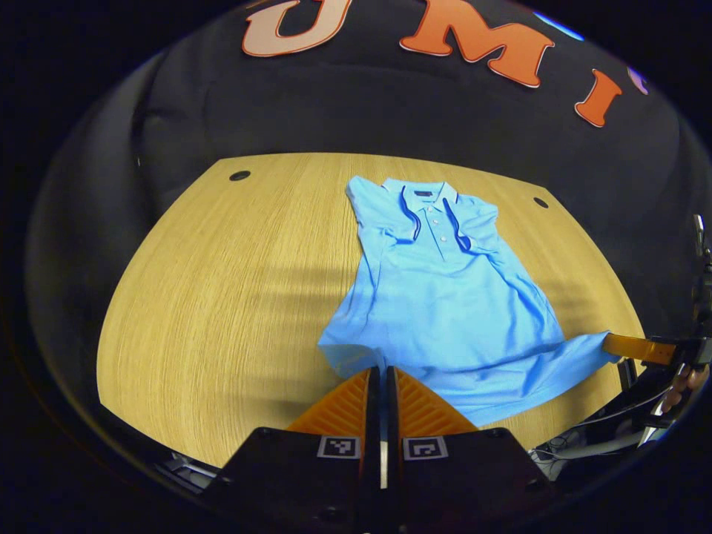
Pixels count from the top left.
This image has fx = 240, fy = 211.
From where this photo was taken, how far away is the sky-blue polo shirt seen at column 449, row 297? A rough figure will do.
0.29m.

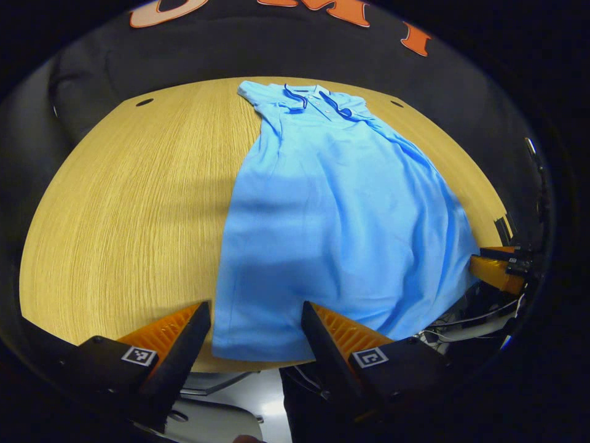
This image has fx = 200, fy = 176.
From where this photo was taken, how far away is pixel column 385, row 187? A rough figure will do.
0.23m.

